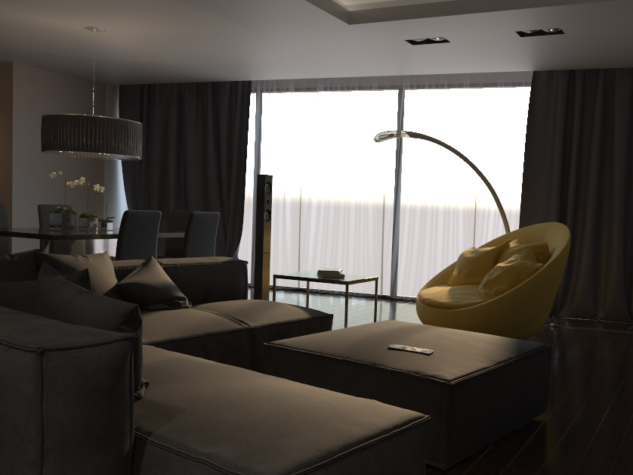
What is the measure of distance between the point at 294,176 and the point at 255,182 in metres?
0.56

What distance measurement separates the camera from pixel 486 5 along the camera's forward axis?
4.73 meters

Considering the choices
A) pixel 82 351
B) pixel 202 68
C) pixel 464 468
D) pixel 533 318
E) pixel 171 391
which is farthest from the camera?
pixel 202 68

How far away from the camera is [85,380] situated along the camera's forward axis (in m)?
1.73

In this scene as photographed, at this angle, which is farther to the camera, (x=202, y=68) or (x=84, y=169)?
(x=84, y=169)

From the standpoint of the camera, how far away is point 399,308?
7036 millimetres

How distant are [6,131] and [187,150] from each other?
198 cm

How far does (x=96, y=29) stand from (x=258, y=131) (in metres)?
2.79

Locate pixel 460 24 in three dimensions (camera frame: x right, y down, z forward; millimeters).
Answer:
(1114, -1647, 5082)

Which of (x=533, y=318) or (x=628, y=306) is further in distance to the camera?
(x=628, y=306)

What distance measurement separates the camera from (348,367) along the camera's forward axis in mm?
2885

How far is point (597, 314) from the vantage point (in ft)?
21.4

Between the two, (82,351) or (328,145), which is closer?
(82,351)

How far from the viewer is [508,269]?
4747mm

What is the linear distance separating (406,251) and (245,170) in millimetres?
2289

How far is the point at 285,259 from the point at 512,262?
396cm

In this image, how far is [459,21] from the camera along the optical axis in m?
5.00

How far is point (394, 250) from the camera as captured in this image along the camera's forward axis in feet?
25.3

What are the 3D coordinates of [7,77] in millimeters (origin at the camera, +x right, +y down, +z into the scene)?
(-3384, -1761, 7849)

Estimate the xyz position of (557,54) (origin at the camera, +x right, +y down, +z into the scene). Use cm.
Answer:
(216, -164, 579)

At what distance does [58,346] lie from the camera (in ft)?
5.61

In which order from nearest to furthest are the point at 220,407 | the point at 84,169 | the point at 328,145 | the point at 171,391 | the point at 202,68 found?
the point at 220,407 → the point at 171,391 → the point at 202,68 → the point at 328,145 → the point at 84,169

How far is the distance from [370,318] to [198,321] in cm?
308
